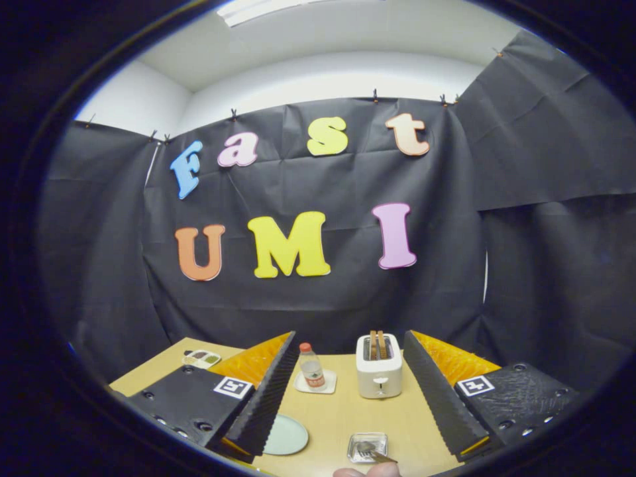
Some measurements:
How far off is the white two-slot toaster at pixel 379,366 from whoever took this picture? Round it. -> The depth is 42cm.
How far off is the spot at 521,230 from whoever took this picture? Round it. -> The depth is 48cm.
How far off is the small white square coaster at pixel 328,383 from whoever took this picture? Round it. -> The depth is 53cm.
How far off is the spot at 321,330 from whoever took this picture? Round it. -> The depth is 86cm.
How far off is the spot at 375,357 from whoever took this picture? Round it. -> The depth is 47cm.
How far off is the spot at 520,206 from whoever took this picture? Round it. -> The depth is 47cm.
